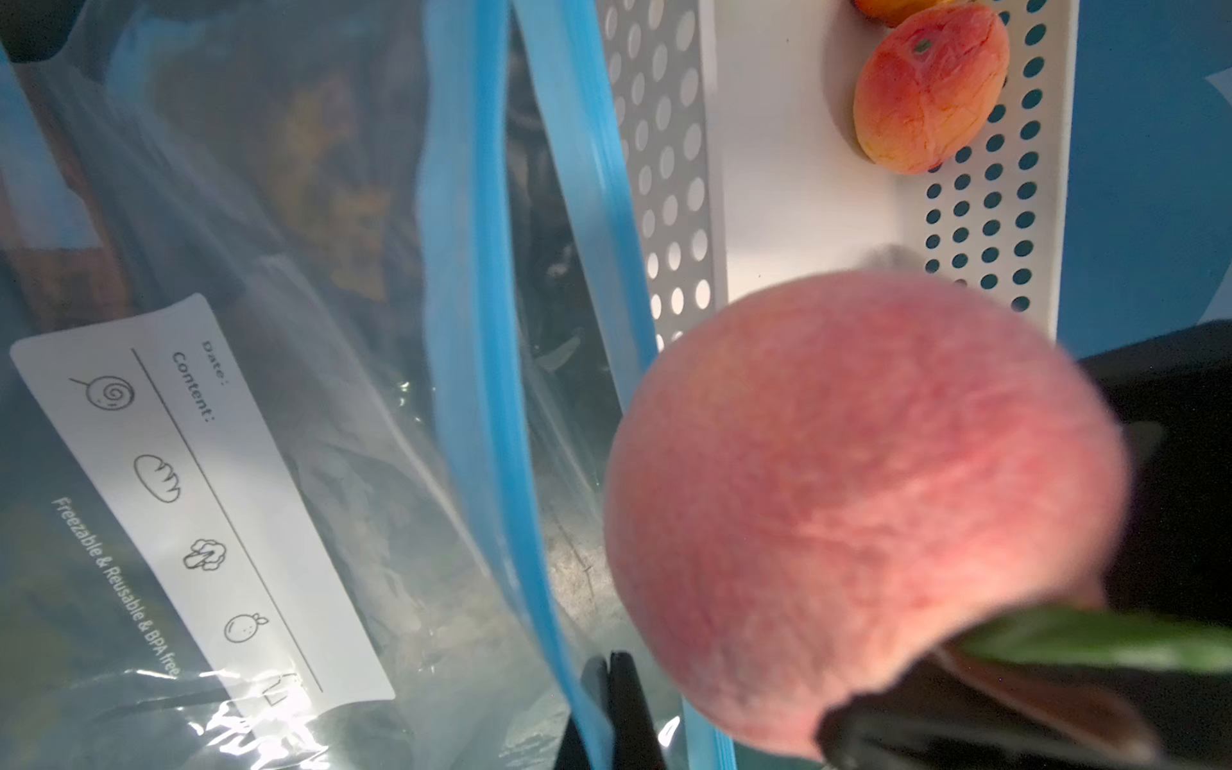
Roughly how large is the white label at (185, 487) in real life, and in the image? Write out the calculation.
True size ≈ 12.7 cm
Opposite edges: (106, 323), (298, 721)
Size in the image = √((298 − 106)² + (721 − 323)²) = 442 px
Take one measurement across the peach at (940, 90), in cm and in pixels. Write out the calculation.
True size ≈ 6.4 cm
Opposite edges: (874, 51), (986, 117)
Size in the image = √((986 − 874)² + (117 − 51)²) = 130 px
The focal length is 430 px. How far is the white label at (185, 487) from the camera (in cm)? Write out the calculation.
Distance from the camera = focal length × true size ÷ size in the image = 430 × 12.7 ÷ 442 = 12.4 cm
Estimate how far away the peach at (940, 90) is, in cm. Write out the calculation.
Distance from the camera = focal length × true size ÷ size in the image = 430 × 6.4 ÷ 130 = 21.2 cm
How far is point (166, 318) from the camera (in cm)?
11.7
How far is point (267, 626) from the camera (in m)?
0.14
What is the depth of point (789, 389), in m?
0.06
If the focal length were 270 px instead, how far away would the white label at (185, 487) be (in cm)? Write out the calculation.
Distance from the camera = focal length × true size ÷ size in the image = 270 × 12.7 ÷ 442 = 7.8 cm
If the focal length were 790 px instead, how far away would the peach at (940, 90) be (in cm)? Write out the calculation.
Distance from the camera = focal length × true size ÷ size in the image = 790 × 6.4 ÷ 130 = 38.9 cm
